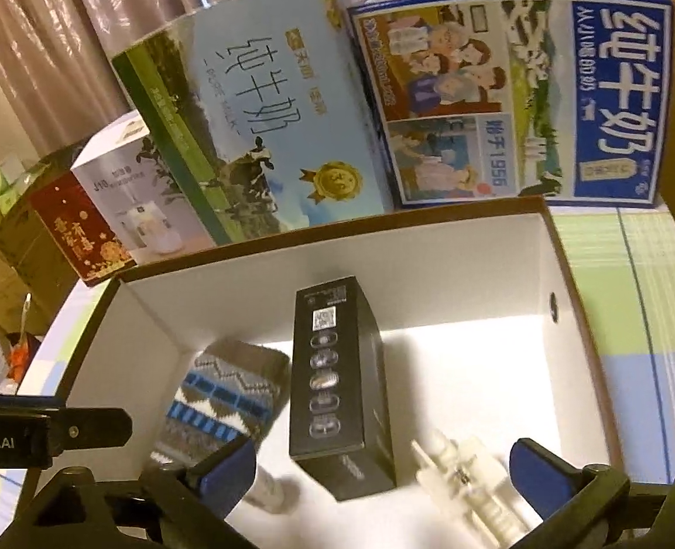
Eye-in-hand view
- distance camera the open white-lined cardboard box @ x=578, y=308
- Close to 19.4 cm.
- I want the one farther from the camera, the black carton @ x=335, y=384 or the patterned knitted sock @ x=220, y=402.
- The patterned knitted sock, I'd say.
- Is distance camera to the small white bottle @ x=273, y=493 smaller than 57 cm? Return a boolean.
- True
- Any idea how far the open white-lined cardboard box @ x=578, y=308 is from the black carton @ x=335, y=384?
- Close to 13.8 cm.
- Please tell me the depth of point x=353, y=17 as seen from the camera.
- The camera is 33.4 cm from point x=353, y=17.
